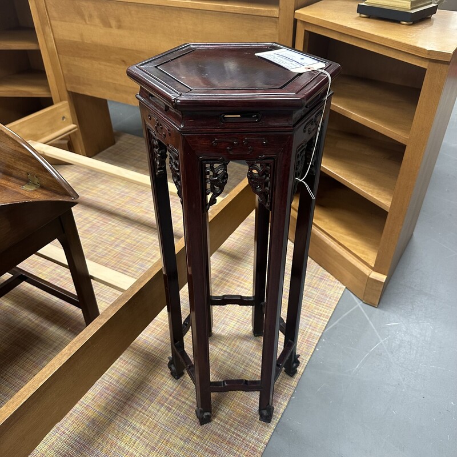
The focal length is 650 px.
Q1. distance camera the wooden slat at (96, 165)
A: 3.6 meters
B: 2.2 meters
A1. B

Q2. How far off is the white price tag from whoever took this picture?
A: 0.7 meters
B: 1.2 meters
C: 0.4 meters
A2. B

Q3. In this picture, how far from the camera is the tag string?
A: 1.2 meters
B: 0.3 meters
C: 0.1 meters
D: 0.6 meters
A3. A

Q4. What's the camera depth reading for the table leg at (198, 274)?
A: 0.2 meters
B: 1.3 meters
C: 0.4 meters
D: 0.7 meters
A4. B

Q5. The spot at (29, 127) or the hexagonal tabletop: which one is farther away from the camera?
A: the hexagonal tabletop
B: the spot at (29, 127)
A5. B

